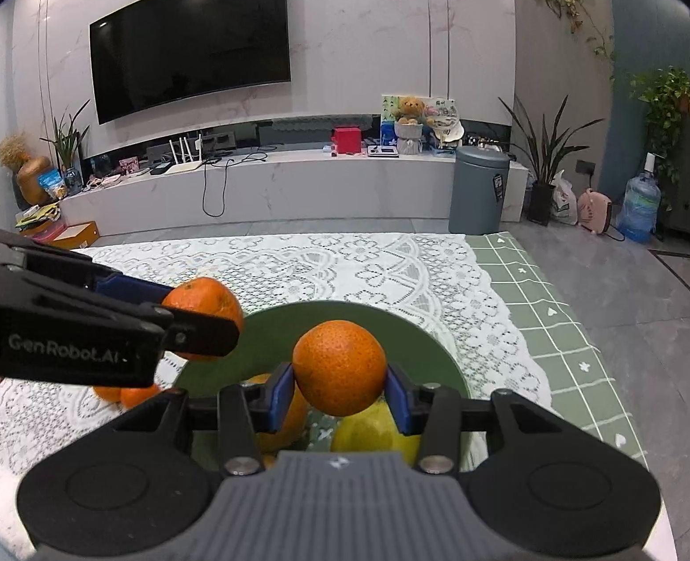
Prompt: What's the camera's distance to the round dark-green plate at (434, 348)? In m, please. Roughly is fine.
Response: about 0.2 m

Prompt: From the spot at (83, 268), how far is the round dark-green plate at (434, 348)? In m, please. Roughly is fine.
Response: about 0.2 m

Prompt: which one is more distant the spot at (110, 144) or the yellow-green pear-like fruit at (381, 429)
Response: the spot at (110, 144)

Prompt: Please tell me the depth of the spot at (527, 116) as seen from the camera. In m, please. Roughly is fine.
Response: about 1.5 m

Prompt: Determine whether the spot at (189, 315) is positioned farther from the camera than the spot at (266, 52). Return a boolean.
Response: false

